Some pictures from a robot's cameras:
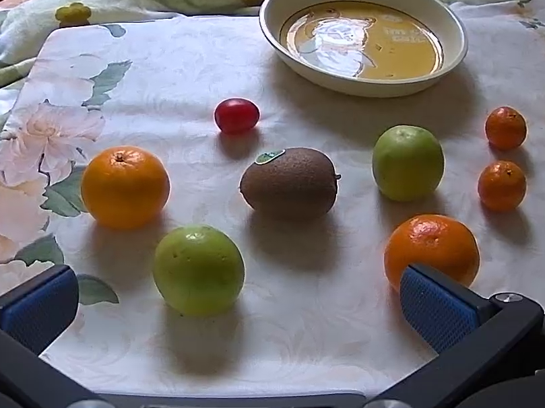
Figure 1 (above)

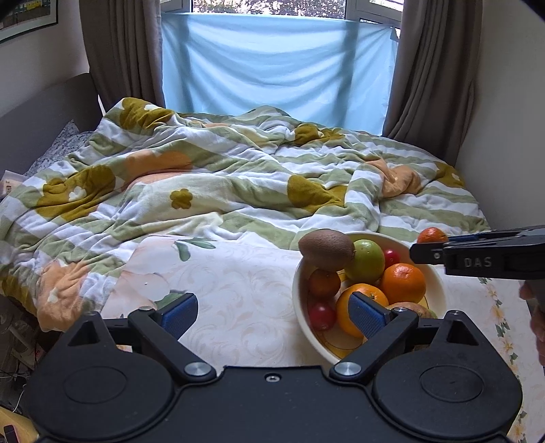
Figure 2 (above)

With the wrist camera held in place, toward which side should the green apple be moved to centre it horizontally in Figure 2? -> left
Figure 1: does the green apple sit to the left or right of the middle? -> right
